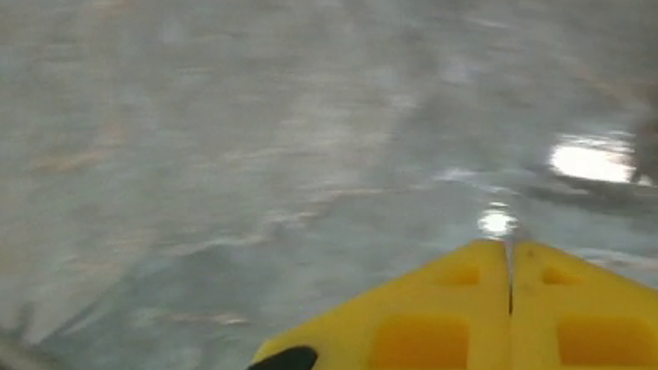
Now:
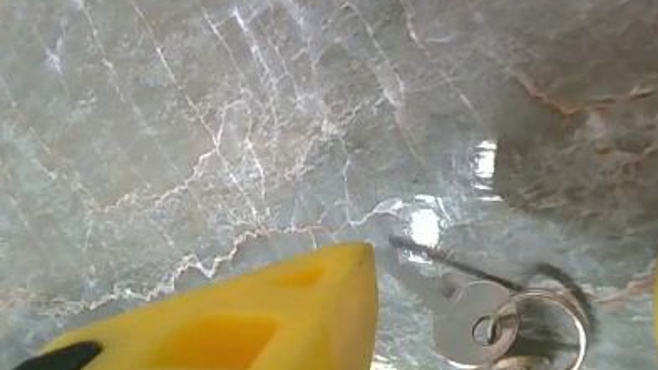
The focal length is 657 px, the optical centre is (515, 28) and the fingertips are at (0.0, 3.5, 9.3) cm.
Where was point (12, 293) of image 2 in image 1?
[133, 234]
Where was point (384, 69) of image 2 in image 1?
[452, 50]
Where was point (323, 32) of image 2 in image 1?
[400, 15]
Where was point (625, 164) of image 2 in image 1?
out of view
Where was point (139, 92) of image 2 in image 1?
[241, 63]
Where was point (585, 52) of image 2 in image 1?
[628, 41]
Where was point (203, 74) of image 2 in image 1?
[295, 49]
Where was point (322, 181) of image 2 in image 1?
[394, 148]
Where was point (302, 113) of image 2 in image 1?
[379, 86]
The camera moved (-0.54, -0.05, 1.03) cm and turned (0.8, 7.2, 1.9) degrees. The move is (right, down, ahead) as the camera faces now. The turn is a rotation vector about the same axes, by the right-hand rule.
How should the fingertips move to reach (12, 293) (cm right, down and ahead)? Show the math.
Match in image 1: (133, 234)
Lens distortion: small
Without the rotation = (133, 234) rotated by (-0.8, -7.2, -1.9) degrees = (19, 278)
Disparity in y = 278 − 293 = -15 px
Pixels from centre = 278 − 28 = 250 px
Depth = (focal length × move down − pixels from centre × move ahead) / disparity = (657 × (-0.05) − 250 × 1.03) / (-15) = (-32.85 − 257.5) / (-15) = -290.35 / (-15) = 19.4 cm
Right of the camera ≈ -15.0 cm
Down from the camera ≈ 7.9 cm
From the fingertips = (right, down, depth) − fingertips = (-15.0, 7.9, 19.4) − (0.0, 3.5, 9.3) = (-15.0, 4.4, 10.1) cm
If I closed now, would that point be between the fingertips? no
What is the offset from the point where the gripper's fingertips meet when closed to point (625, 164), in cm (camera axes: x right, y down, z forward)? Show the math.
Match in image 1: out of view, so can't triangulate
Depth by eye ≈ 9.2 cm
Right of the camera = (x − centre x) × depth / focal length = (625 − 515) × 9.2 / 657 = 1.5 cm
Down from the camera = (y − centre y) × depth / focal length = (164 − 28) × 9.2 / 657 = 1.9 cm
From the fingertips = (right, down, depth) − fingertips = (1.5, 1.9, 9.2) − (0.0, 3.5, 9.3) = (1.5, -1.6, -0.1) cm
If I closed now, would that point be between the fingertips? maybe
